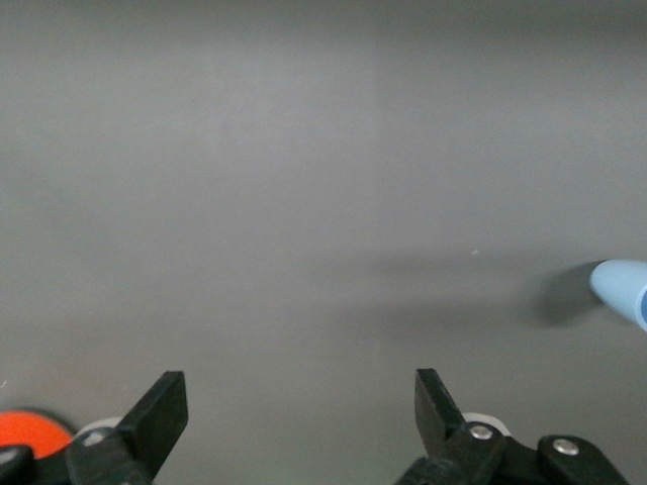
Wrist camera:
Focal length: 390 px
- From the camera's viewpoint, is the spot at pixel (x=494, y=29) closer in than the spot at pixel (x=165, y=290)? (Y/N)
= Y
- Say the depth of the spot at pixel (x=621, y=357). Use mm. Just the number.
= 554
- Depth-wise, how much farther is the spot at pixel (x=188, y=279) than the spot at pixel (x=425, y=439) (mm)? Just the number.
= 411
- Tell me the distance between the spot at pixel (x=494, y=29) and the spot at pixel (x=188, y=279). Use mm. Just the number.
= 514
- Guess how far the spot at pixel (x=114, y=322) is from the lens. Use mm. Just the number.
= 564
